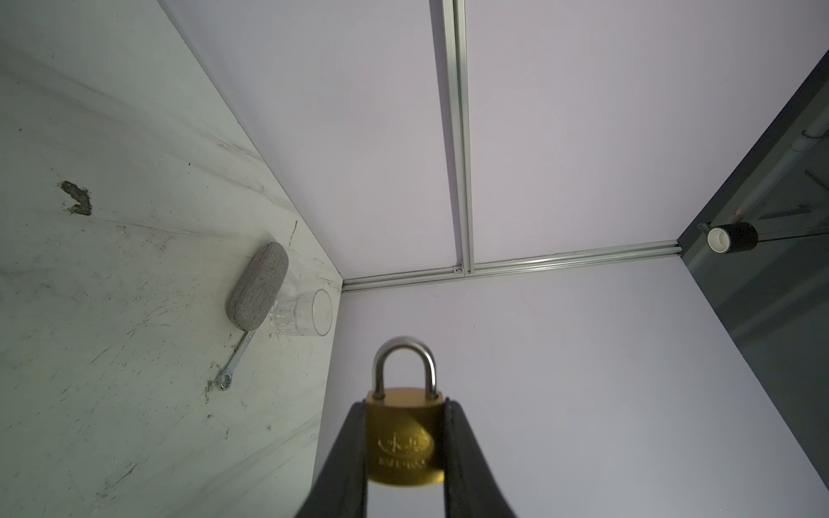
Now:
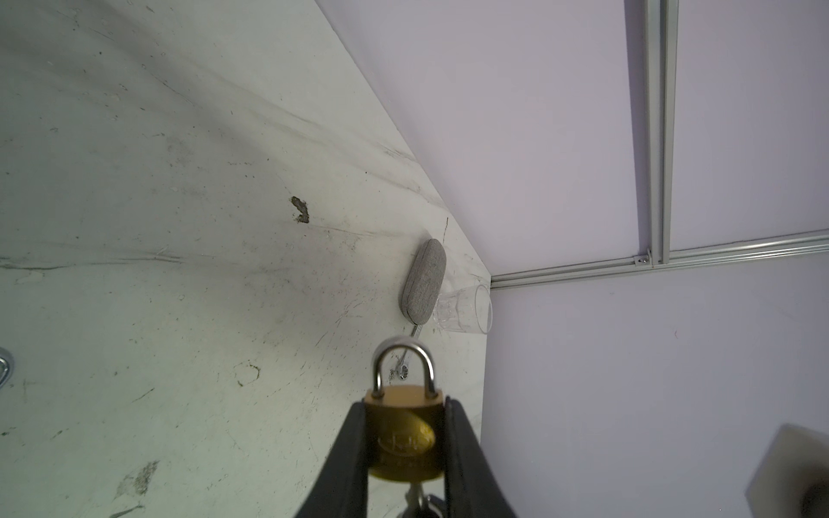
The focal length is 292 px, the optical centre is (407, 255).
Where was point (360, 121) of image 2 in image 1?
[185, 106]
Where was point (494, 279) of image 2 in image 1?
[346, 282]
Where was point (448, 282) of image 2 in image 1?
[292, 286]
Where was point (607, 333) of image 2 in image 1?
[431, 329]
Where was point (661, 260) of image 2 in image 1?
[469, 271]
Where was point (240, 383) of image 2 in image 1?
out of view
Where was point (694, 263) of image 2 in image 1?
[489, 274]
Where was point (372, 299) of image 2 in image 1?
[187, 305]
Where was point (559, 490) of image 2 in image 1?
hidden
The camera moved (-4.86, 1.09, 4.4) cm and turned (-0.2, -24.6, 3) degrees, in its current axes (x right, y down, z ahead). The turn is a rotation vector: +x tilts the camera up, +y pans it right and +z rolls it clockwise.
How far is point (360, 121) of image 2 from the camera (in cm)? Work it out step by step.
Match in image 1: (185, 106)
Lens distortion: small, but non-square pixels can throw off triangulation
Depth ≈ 45.8 cm
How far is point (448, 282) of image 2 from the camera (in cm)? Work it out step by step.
Match in image 1: (292, 286)
Lens distortion: small
With the camera's turn undone = (292, 286) rotated by (0.2, 24.6, -3) degrees = (424, 285)
Parallax in x = 424 - 448 = -24 px
Pixels from centre = 424 - 407 = 17 px
Depth = (focal length · move right - pixels from centre · move ahead) / parallax = (292 · (-4.86) - 17 · 4.4) / (-24) = (-1419.12 - 74.8) / (-24) = -1493.92 / (-24) = 62.2 cm
